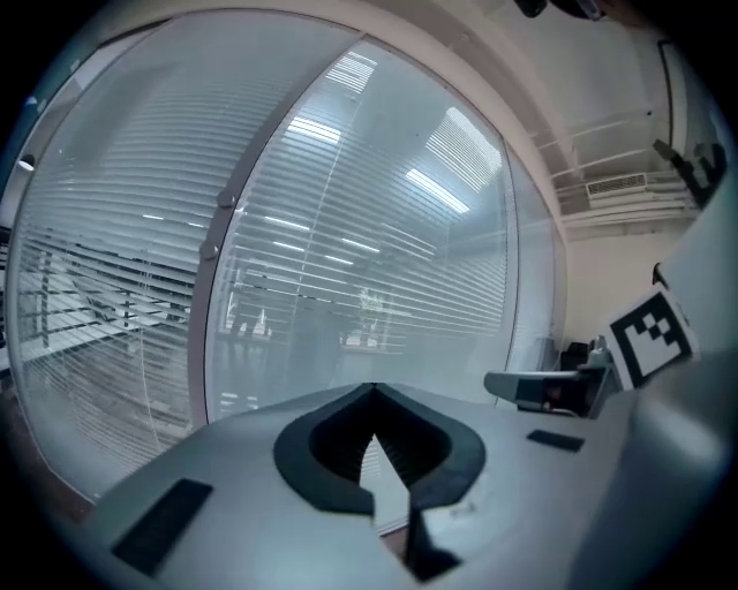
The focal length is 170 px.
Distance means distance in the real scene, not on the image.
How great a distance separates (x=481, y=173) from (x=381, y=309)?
2.635 feet

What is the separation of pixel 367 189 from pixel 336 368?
41.9cm

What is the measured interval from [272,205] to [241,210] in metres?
0.060

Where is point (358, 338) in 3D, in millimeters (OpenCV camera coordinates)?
(-28, 94, 377)

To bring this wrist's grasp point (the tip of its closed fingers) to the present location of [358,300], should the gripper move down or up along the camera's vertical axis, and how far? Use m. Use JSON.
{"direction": "up", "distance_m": 0.044}

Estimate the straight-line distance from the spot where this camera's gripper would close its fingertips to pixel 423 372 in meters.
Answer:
0.424

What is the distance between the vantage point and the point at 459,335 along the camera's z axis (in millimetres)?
538

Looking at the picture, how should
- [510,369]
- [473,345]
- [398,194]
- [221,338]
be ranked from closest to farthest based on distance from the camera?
[221,338] < [398,194] < [473,345] < [510,369]

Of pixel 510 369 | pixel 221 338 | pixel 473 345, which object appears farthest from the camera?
pixel 510 369

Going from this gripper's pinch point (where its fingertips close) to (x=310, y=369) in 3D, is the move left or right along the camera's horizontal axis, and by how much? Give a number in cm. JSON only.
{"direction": "left", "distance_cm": 13.1}

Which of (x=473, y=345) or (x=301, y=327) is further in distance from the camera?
(x=473, y=345)

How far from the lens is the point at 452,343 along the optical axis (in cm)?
52.3

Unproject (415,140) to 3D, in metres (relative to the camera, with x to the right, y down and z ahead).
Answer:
(0.149, -0.515, 0.451)

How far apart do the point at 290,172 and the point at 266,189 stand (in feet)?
0.208

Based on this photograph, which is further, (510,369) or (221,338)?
(510,369)

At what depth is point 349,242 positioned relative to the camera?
0.365m

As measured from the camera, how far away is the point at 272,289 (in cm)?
29.9

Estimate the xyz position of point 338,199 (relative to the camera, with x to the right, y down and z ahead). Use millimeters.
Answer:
(-71, -211, 350)

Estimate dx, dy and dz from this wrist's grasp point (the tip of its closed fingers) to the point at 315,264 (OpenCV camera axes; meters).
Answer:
(-0.118, -0.116, 0.224)

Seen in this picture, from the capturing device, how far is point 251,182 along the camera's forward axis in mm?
266

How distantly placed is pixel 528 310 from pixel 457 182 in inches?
36.14

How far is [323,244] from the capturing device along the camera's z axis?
34.0cm

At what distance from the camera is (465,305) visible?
0.547 meters

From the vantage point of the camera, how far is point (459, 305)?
1.749 feet

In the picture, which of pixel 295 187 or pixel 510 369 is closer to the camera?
pixel 295 187

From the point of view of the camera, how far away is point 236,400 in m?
0.264

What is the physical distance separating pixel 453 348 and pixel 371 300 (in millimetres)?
344
